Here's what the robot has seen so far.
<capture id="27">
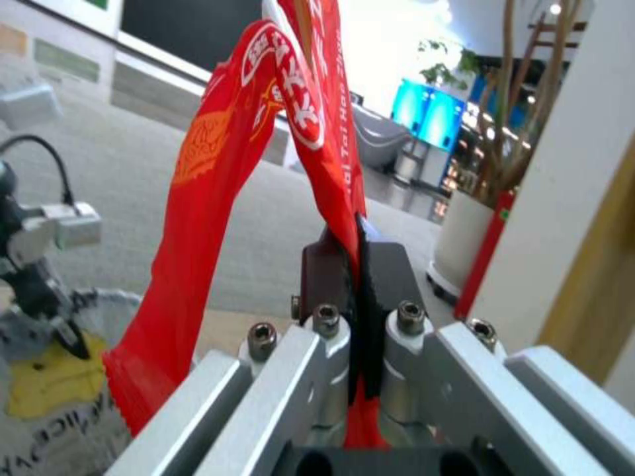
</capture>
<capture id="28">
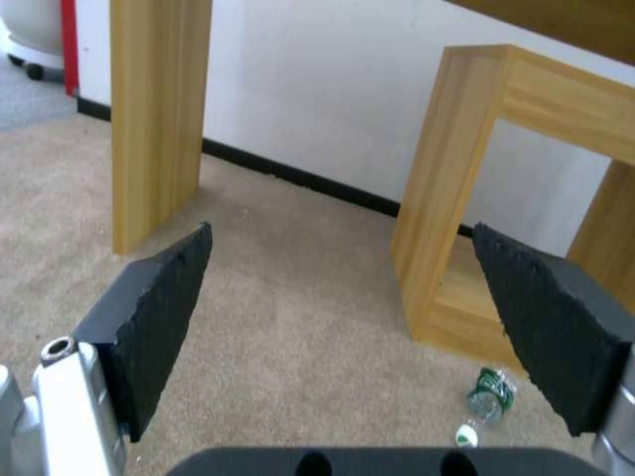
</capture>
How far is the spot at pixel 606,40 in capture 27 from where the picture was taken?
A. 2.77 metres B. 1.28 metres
B
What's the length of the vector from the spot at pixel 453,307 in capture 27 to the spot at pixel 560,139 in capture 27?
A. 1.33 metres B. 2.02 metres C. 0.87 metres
C
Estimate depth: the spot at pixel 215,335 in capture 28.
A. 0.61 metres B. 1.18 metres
A
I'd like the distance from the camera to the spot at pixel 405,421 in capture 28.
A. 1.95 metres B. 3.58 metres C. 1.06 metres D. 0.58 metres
D
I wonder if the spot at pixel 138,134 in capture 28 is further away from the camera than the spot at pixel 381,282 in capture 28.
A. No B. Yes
A
